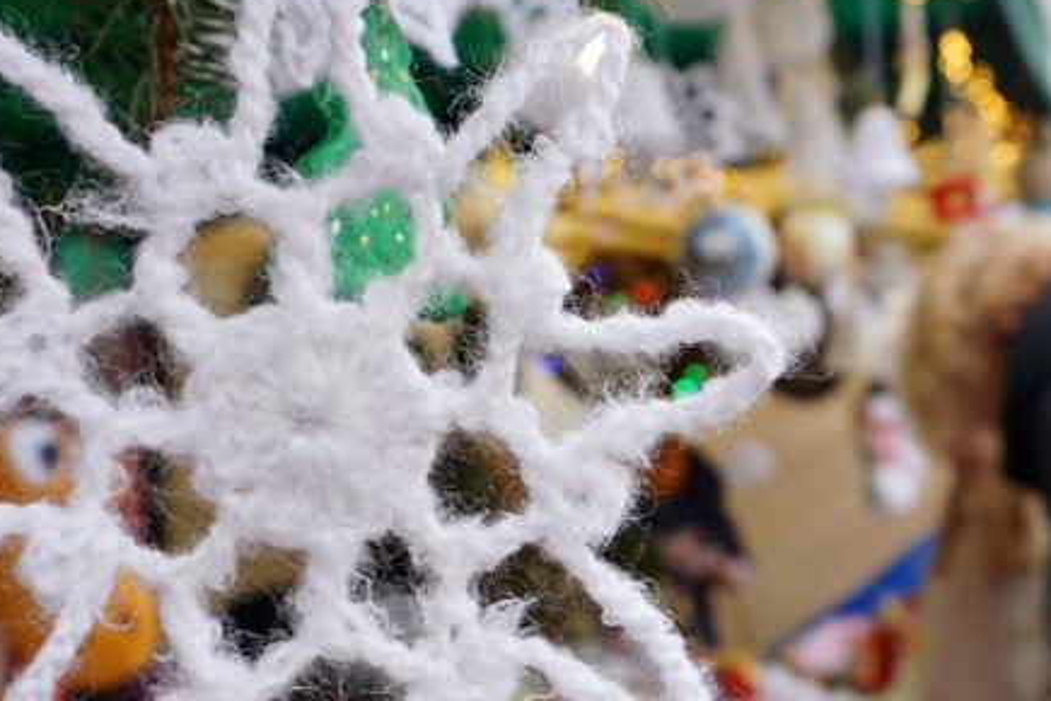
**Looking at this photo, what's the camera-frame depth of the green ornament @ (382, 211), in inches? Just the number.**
18.1

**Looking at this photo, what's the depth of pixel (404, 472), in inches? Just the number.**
16.8

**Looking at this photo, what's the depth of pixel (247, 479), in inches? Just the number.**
16.7

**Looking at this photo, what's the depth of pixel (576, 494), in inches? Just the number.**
17.0

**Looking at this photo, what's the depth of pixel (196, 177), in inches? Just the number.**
16.3

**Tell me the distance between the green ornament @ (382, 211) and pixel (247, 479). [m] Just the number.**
0.081

